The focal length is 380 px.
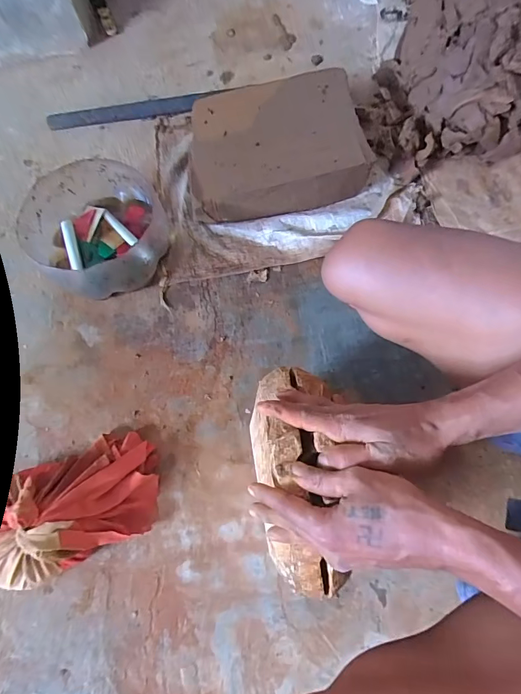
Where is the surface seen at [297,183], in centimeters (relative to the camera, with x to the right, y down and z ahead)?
(6.8, -29.7, 70.0)

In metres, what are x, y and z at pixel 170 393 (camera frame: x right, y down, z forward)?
(-0.156, 0.080, 0.670)

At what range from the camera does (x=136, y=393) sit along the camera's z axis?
67.3 cm

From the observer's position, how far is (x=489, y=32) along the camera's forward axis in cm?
64.8

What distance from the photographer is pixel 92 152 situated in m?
0.89

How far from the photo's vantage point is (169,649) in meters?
0.54

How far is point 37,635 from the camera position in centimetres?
54.7

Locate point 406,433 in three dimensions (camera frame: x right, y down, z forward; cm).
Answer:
(12.7, 7.5, 33.6)

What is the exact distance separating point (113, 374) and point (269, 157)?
0.48 m

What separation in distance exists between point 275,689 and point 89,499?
0.36m

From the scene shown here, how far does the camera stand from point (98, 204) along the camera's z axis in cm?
78.2

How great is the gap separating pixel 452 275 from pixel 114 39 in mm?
1125

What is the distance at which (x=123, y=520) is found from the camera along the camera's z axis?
576mm

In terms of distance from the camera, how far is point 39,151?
0.89m

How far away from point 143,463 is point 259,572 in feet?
0.78

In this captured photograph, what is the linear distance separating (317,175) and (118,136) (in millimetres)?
509

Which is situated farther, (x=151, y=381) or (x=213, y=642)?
(x=151, y=381)

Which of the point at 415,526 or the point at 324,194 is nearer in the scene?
the point at 415,526

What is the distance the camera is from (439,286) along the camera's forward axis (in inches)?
15.47

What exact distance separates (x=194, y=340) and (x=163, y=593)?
15.68 inches

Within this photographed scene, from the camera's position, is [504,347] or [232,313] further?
[232,313]

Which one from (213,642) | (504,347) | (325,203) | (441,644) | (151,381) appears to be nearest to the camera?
(441,644)

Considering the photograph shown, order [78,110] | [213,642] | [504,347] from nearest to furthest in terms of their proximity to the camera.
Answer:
[504,347] < [213,642] < [78,110]
